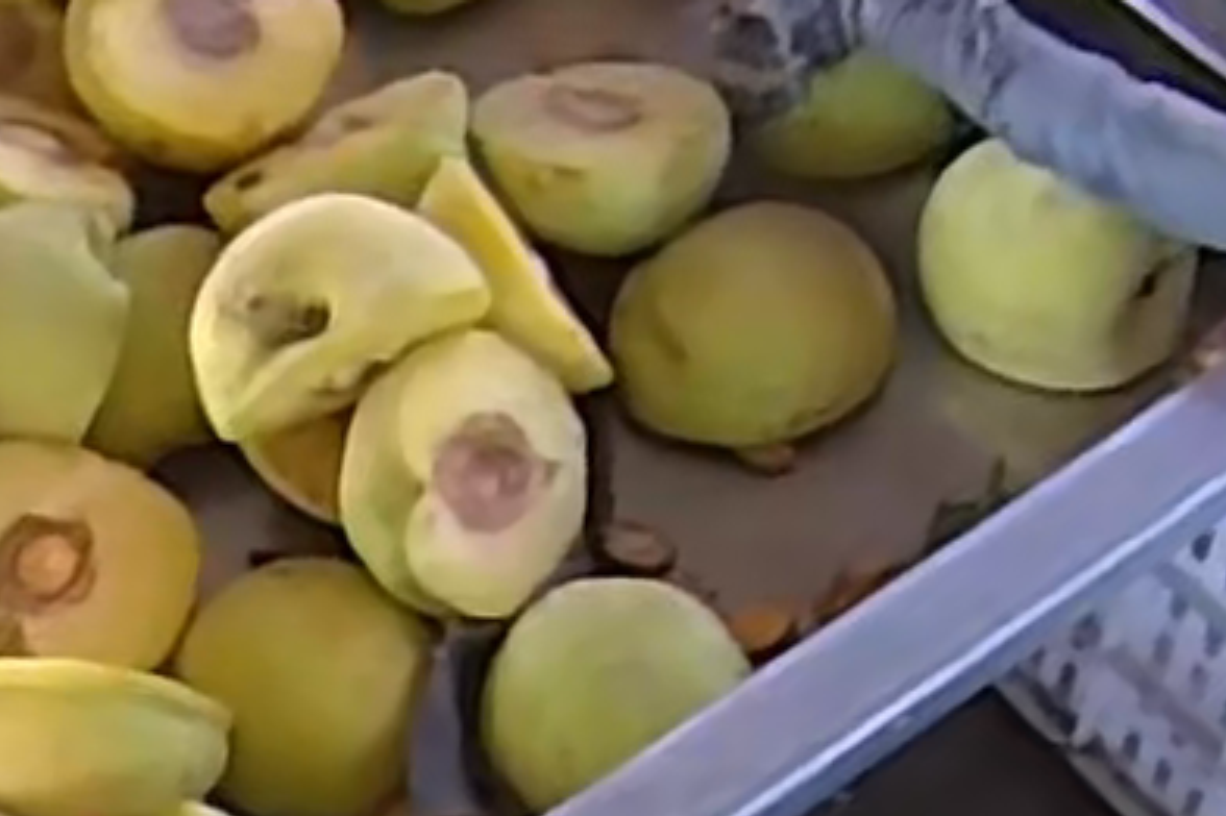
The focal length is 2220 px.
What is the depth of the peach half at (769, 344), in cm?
49.0
